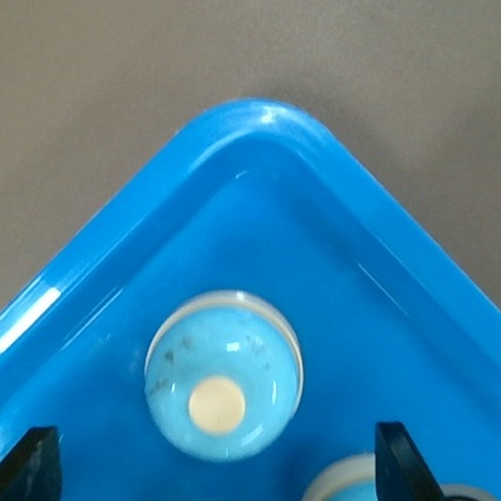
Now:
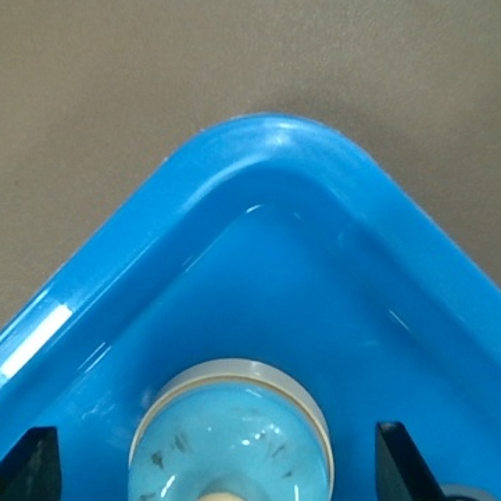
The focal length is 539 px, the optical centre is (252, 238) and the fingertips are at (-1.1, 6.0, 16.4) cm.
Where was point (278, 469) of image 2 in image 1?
[259, 364]
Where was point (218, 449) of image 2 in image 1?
[215, 348]
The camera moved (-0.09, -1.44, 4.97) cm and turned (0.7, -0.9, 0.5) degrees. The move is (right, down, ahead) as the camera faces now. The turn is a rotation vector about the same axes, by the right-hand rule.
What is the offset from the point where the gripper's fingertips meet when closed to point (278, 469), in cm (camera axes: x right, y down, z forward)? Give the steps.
Match in image 1: (259, 364)
Lens distortion: small
With the camera's turn undone = (259, 364) rotated by (-0.7, 0.9, -0.5) degrees = (269, 371)
Shift in y = 371 - 469 = -98 px
Pixels from centre = 371 - 238 = 133 px
Depth = (focal length * move down - pixels from centre * move ahead) / shift = (539 * (-1.44) - 133 * 4.97) / (-98) = (-776.16 - 661.01) / (-98) = -1437.17 / (-98) = 14.7 cm
Right of the camera = (x - centre x) * depth / focal length = (278 - 252) * 14.7 / 539 = 0.7 cm
Down from the camera = (y - centre y) * depth / focal length = (469 - 238) * 14.7 / 539 = 6.3 cm
Offset = (right, down, depth) - fingertips = (0.7, 6.3, 14.7) - (-1.1, 6.0, 16.4) = (1.8, 0.3, -1.7) cm
Would closing now pinch that exact spot? yes
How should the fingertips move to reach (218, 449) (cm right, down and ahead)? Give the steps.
Match in image 1: (215, 348)
Lens distortion: small
With the camera's turn undone = (215, 348) rotated by (-0.7, 0.9, -0.5) degrees = (224, 355)
Shift in y = 355 - 449 = -94 px
Pixels from centre = 355 - 238 = 117 px
Depth = (focal length * move down - pixels from centre * move ahead) / shift = (539 * (-1.44) - 117 * 4.97) / (-94) = (-776.16 - 581.49) / (-94) = -1357.65 / (-94) = 14.4 cm
Right of the camera = (x - centre x) * depth / focal length = (218 - 252) * 14.4 / 539 = -0.9 cm
Down from the camera = (y - centre y) * depth / focal length = (449 - 238) * 14.4 / 539 = 5.6 cm
Offset = (right, down, depth) - fingertips = (-0.9, 5.6, 14.4) - (-1.1, 6.0, 16.4) = (0.2, -0.4, -2.0) cm
Would closing now pinch that exact spot? yes
